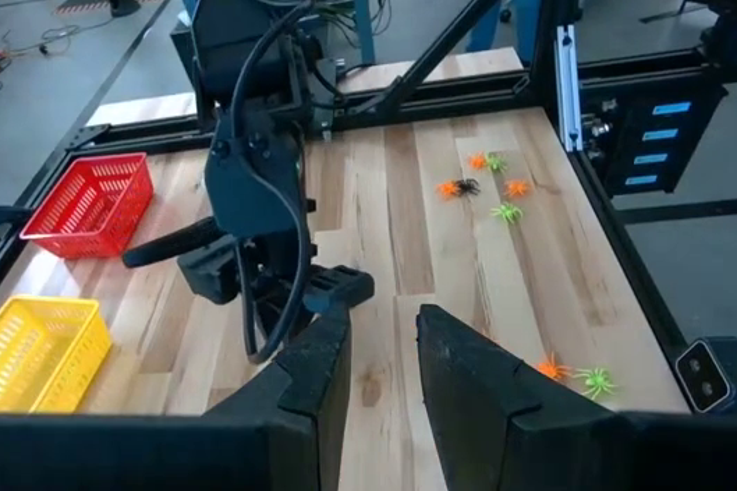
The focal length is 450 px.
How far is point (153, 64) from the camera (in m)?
3.061
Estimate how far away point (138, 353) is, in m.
0.469
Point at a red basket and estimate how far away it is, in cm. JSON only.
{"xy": [80, 212], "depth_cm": 62.5}
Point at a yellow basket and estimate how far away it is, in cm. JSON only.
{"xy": [27, 370], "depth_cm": 47.1}
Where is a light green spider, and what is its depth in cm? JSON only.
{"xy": [599, 384], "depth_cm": 37.3}
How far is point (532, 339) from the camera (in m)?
0.410
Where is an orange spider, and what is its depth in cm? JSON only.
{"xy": [516, 187], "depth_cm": 54.2}
